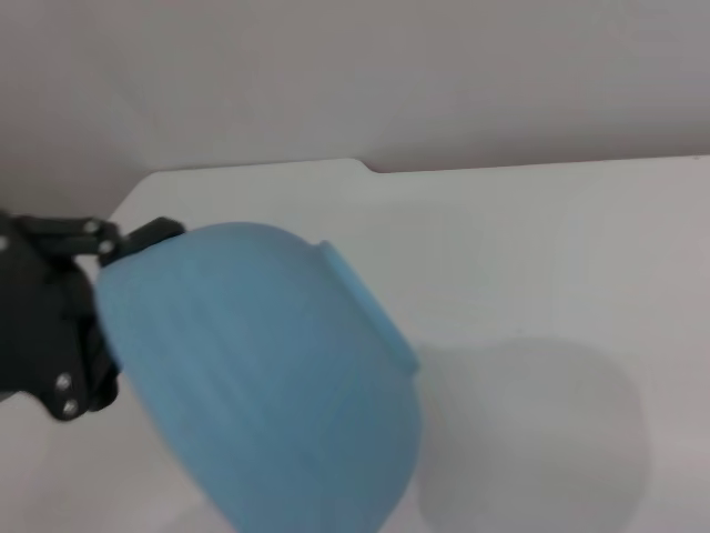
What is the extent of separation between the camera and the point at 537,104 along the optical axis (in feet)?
1.62

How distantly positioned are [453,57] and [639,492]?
31.8 cm

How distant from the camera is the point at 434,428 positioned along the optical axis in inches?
15.34

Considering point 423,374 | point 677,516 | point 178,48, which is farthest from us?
point 178,48

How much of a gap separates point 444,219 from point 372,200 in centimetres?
8.8

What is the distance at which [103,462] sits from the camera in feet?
1.73

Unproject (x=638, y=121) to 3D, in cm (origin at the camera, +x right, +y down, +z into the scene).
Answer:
(19.1, -10.1, 46.9)

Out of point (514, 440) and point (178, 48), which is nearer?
point (514, 440)

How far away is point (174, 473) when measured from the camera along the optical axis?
0.48m

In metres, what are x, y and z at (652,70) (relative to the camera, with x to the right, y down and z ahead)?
(0.185, -0.126, 0.432)

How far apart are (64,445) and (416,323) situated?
330mm

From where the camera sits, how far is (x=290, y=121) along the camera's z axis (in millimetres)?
644

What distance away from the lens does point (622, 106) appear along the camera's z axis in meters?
0.46

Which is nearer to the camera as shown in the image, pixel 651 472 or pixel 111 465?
pixel 651 472

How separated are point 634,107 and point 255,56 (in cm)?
31.4

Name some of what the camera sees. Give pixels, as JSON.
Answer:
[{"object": "bowl", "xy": [267, 379]}]

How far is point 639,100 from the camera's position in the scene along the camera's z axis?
455mm

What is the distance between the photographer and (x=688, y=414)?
0.32 meters
